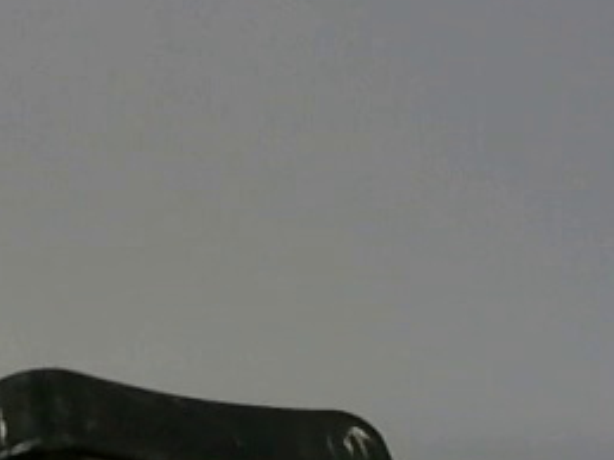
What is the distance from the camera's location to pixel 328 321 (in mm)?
538

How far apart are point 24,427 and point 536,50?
37.0cm

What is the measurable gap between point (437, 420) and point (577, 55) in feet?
0.892

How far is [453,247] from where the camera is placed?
0.499m

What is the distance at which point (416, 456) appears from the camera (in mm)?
643

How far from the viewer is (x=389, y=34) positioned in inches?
16.12

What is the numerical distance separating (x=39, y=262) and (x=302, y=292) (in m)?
0.145

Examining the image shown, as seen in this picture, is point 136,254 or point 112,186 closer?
point 112,186

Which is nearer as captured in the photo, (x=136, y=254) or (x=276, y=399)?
(x=136, y=254)

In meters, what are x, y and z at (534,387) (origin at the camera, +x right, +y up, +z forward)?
(0.136, -0.096, 0.588)

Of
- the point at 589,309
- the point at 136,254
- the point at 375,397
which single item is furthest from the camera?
the point at 375,397

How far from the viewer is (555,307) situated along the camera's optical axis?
0.535m

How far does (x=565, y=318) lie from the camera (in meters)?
0.542

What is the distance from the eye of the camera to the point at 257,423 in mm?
96

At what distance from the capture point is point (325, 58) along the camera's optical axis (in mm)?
415

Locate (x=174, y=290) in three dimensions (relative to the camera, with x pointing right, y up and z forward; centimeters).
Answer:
(-7.3, -3.3, 51.5)

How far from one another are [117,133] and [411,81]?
5.22 inches

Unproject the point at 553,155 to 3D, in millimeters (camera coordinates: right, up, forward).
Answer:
(110, 32, 459)

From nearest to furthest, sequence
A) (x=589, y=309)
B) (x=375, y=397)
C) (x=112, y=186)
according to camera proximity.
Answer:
(x=112, y=186) < (x=589, y=309) < (x=375, y=397)

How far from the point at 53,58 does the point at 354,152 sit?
0.144 meters

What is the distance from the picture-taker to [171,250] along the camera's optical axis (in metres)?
0.492

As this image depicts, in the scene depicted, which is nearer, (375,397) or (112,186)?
(112,186)

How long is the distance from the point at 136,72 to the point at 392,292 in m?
0.191
